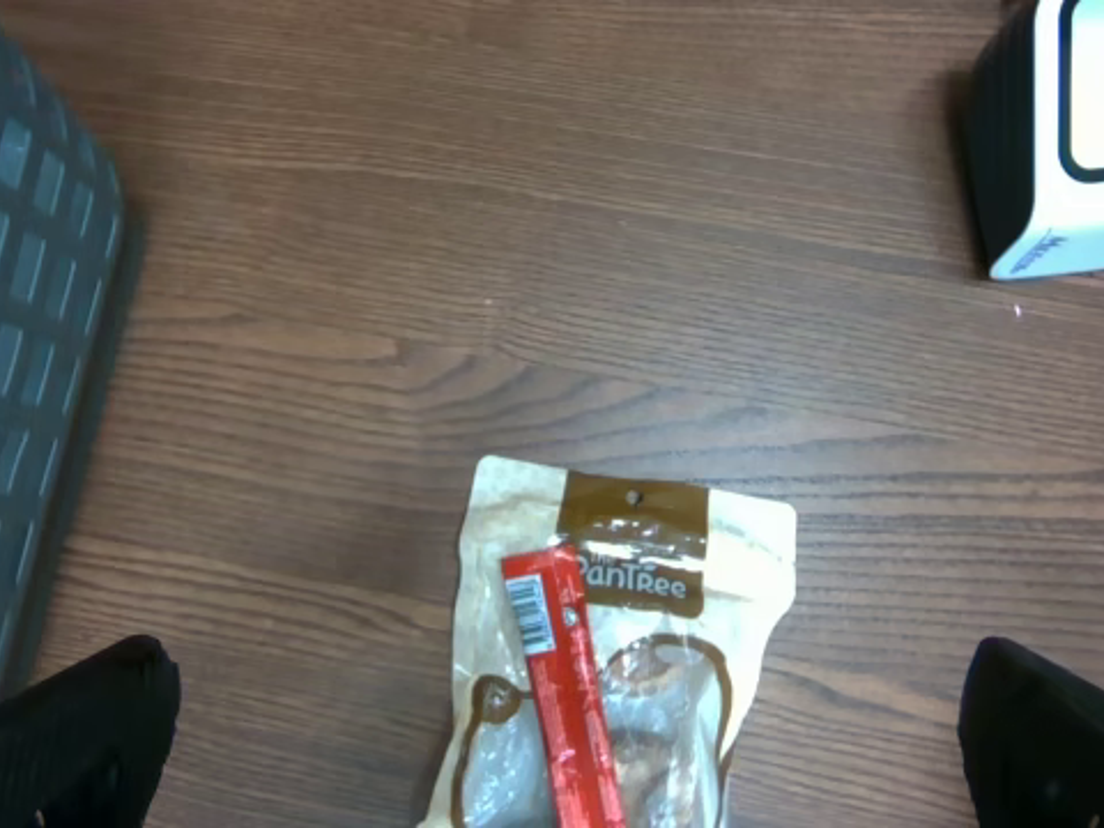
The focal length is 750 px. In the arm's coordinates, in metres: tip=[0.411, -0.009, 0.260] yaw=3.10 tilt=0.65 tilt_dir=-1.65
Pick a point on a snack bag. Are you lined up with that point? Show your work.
Snack bag: pixel (686, 548)
Going straight down, the gripper lands at: (540, 600)
Gap right in the picture ≈ 0.067 m
Gap up in the picture ≈ 0.023 m
Picture right, in the arm's axes = (cos(yaw), sin(yaw)) = (cos(3.10), sin(3.10)) = (-0.999, 0.042)
Picture up, in the arm's axes = (-sin(yaw), cos(yaw)) = (-0.042, -0.999)
Move = gap right × picture right + gap up × picture up = 0.067 × (-0.999, 0.042) + 0.023 × (-0.042, -0.999) = (-0.068, -0.020) m
New position = tip + move = (0.411, -0.009) + (-0.068, -0.020) = (0.343, -0.029) m
Distance to move = √((-0.068)² + (-0.020)²) = 0.071 m
Lined up (within 0.02 m)? 0.071 ≥ 0.02, so no
